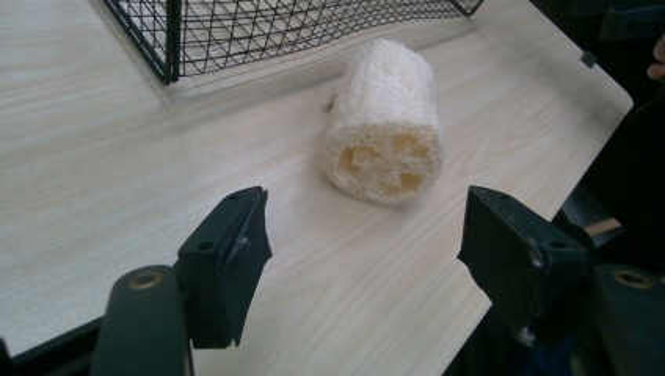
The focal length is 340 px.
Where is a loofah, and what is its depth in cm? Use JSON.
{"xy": [383, 121], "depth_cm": 15.6}
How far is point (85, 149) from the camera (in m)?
0.159
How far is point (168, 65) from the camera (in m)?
0.173
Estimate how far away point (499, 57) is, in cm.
37.8
